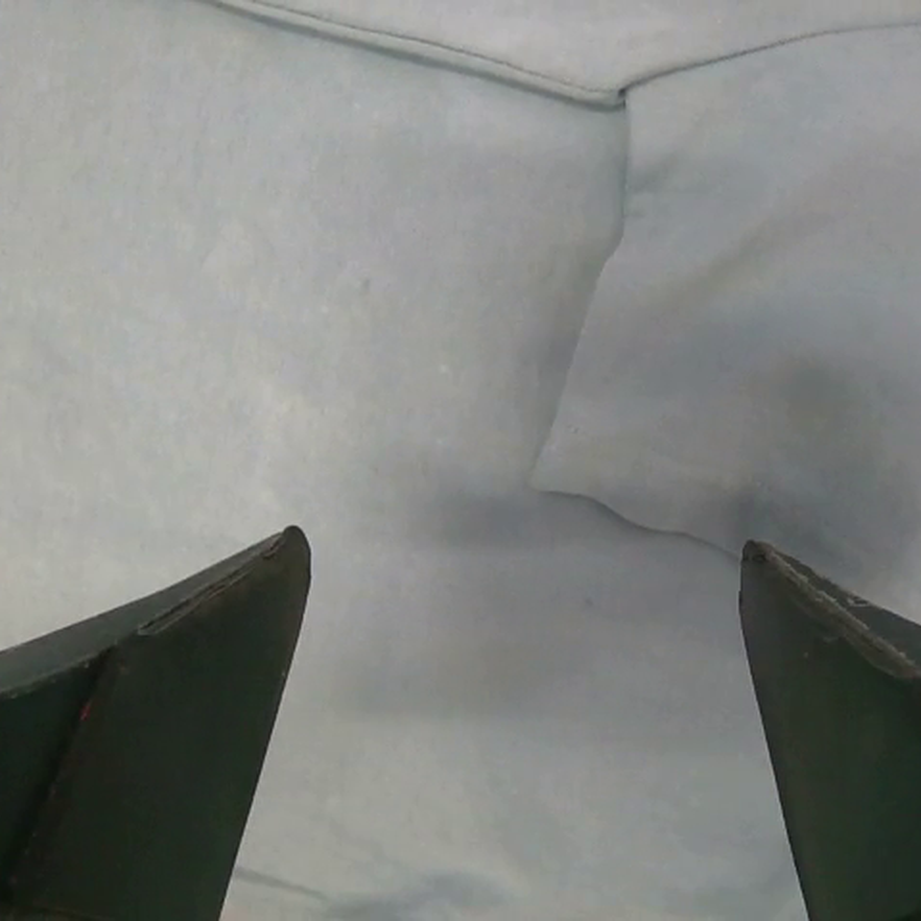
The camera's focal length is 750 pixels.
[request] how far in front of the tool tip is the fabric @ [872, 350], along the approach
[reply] 3.2 inches
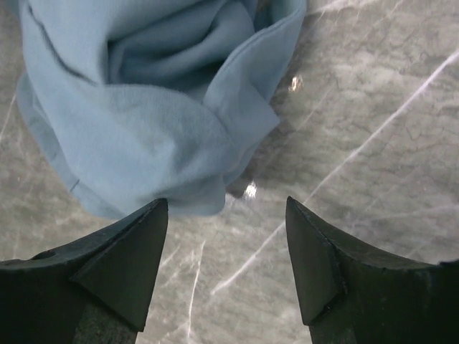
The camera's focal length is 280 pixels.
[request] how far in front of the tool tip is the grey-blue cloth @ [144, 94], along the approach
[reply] 0.8 inches
